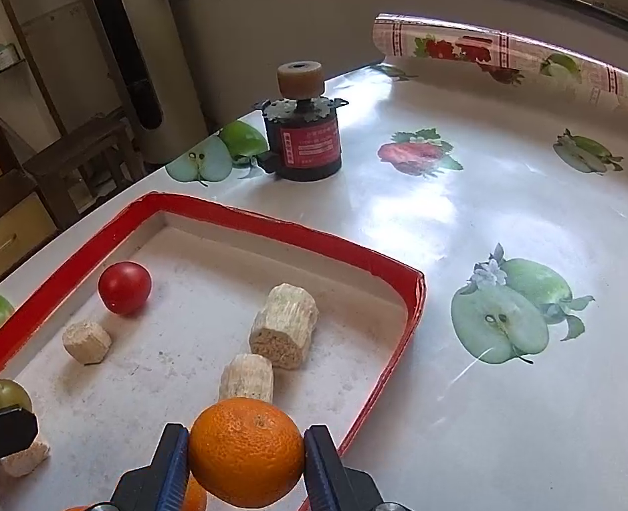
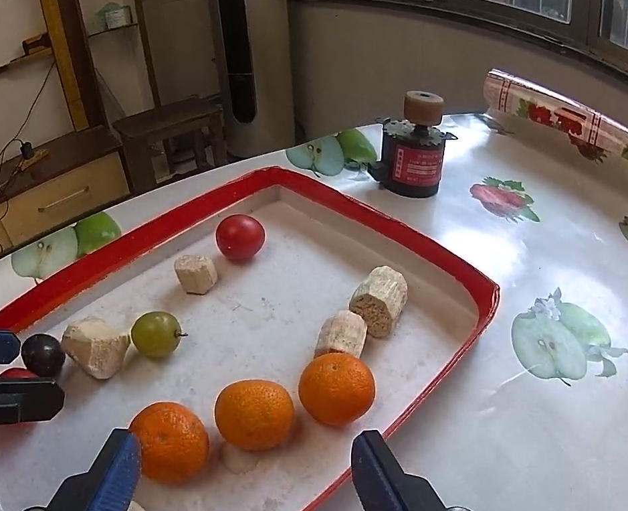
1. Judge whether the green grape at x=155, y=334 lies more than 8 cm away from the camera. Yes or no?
Yes.
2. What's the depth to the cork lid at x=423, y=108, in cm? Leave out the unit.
32.2
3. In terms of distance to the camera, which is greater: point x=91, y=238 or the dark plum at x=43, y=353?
point x=91, y=238
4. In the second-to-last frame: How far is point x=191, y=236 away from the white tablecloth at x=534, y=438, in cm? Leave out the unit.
24.5
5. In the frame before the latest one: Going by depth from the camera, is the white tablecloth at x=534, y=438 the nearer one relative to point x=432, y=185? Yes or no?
Yes.
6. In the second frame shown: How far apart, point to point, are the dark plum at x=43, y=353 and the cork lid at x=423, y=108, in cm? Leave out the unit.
32.8
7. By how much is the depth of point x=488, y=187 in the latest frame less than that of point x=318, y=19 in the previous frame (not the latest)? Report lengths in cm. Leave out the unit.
98.7
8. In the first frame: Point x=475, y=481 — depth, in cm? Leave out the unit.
15.1
